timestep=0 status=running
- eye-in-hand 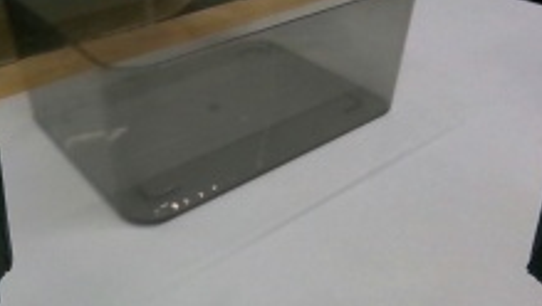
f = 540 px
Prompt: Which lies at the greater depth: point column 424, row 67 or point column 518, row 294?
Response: point column 424, row 67

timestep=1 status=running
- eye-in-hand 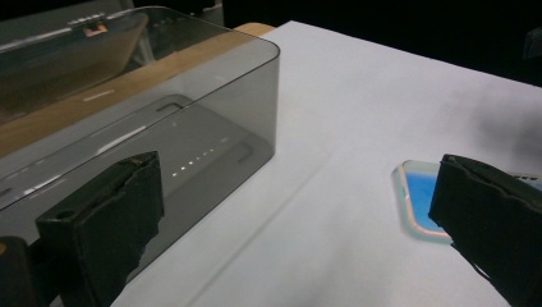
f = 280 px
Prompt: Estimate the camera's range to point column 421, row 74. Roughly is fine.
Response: 37cm

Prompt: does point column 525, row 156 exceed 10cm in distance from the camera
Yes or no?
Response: yes

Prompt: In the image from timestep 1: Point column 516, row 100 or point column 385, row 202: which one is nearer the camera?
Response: point column 385, row 202

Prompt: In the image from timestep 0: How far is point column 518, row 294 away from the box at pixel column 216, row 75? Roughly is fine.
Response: 18cm

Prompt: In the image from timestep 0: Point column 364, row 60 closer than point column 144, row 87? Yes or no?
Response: no

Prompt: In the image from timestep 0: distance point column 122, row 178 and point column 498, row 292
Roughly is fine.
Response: 20cm

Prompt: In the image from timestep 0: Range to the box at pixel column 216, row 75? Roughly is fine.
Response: 27cm

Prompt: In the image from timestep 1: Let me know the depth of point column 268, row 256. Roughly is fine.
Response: 19cm

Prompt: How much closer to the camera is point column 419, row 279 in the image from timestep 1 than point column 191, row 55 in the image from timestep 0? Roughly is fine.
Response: 7cm

